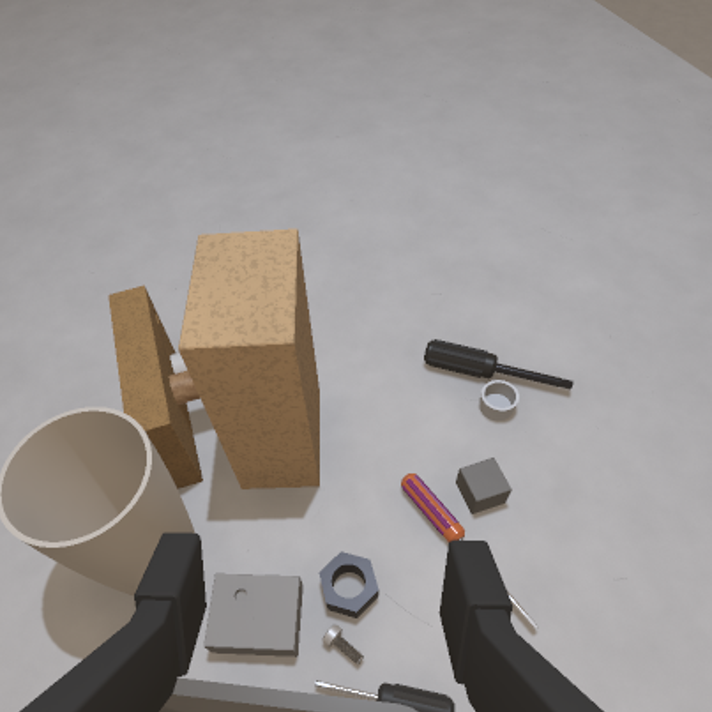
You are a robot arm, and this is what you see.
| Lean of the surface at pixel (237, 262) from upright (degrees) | 90 degrees |
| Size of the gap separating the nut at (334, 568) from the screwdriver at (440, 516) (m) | 0.058 metres |
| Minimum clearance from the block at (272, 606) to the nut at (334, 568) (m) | 0.014 metres |
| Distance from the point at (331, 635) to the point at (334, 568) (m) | 0.045 metres |
